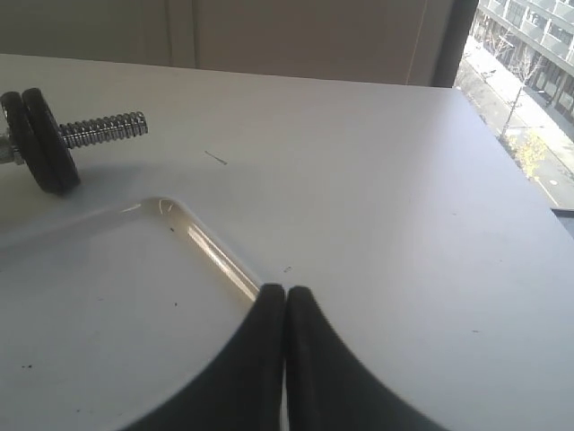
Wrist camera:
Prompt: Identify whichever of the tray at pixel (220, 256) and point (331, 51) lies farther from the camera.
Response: Point (331, 51)

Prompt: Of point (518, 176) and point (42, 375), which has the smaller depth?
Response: Point (42, 375)

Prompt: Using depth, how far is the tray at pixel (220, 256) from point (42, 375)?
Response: About 14.7 cm

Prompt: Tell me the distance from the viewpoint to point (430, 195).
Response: About 46.5 cm

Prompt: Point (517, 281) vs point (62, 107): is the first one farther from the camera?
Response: No

